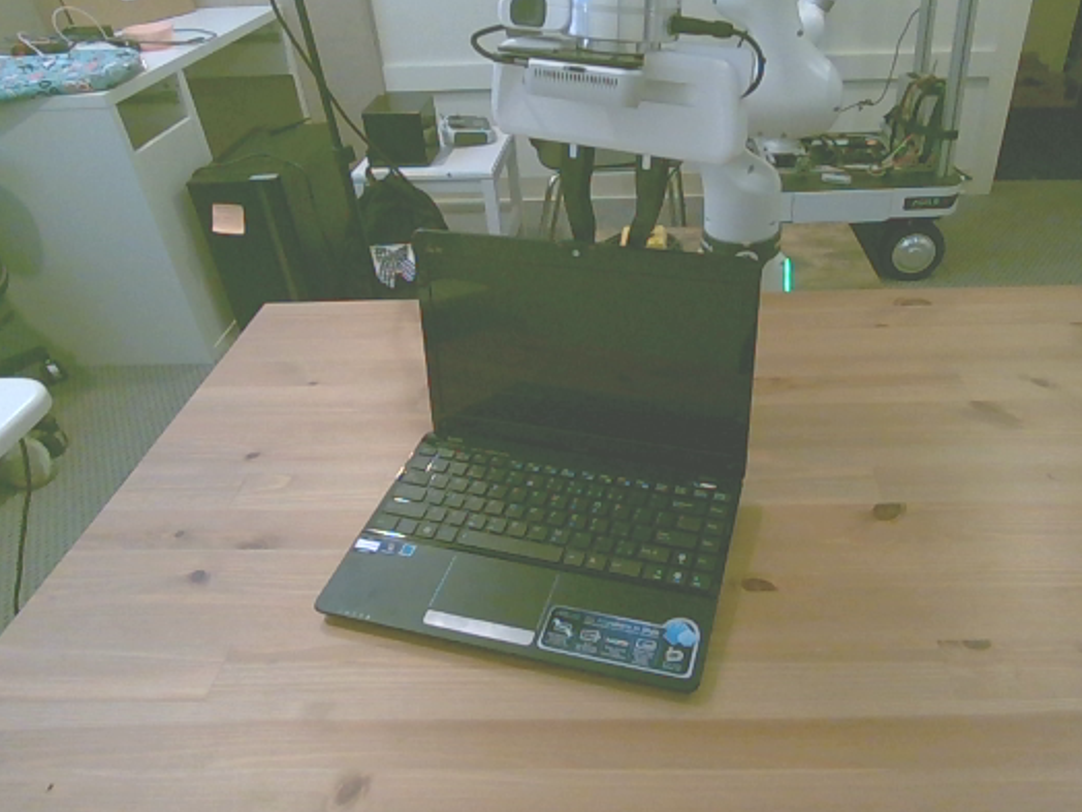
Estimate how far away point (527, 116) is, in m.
0.619
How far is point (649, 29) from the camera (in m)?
0.547
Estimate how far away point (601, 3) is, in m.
0.536
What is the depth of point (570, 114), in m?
0.604
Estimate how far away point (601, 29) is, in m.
0.544
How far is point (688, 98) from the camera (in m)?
0.567
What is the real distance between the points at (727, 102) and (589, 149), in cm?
12.5
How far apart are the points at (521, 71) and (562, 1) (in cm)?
7.2
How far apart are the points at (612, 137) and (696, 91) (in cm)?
7.3
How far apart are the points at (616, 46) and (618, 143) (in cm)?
6.9
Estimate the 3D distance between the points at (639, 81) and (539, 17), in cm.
8.2
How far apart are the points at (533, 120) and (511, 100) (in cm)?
2.4
